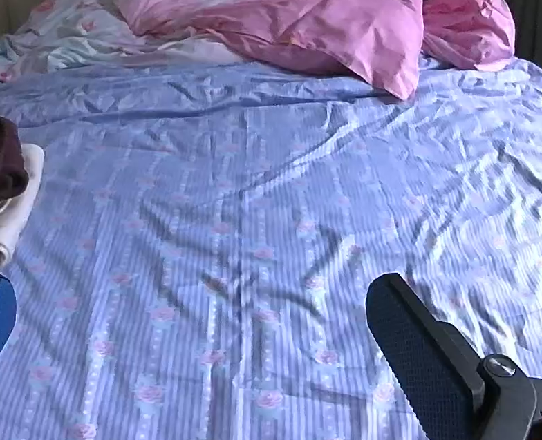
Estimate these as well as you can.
**Camera-to-point at 500,199 range?
Options: 0.56 m | 1.21 m**
0.56 m

**The point at 158,81 is how far from the camera?
Options: 2.49 m | 1.13 m | 1.68 m | 0.77 m**
0.77 m

**For this image, determine the depth of the point at 469,203.
Options: 0.12 m | 0.26 m | 0.06 m | 0.56 m**
0.56 m

**I want to know how far the point at 272,212 is from the point at 500,199.
Options: 0.07 m | 0.34 m | 0.16 m | 0.75 m**
0.34 m

**Which is closer to the camera if you compare the point at 169,380 and the point at 42,253?
Options: the point at 42,253 | the point at 169,380**
the point at 169,380

**What depth does the camera see the point at 272,212 at?
Options: 1.96 m | 1.26 m | 0.81 m | 0.52 m**
0.52 m

**How far apart are the point at 158,81 and the point at 169,380 in real space, point to point?
Options: 0.60 m | 1.06 m**
0.60 m

